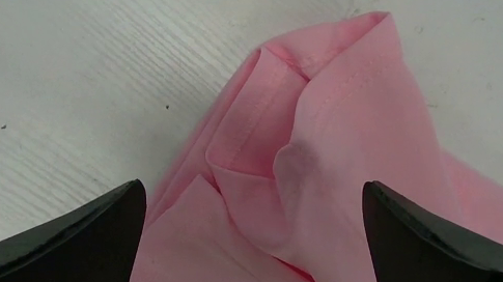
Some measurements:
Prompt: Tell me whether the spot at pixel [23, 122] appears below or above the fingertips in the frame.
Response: above

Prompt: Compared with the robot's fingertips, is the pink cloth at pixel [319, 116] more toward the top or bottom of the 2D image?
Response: top

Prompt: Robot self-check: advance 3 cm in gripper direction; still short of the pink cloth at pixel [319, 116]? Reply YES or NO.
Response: YES

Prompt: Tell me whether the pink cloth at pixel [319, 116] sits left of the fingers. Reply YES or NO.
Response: NO

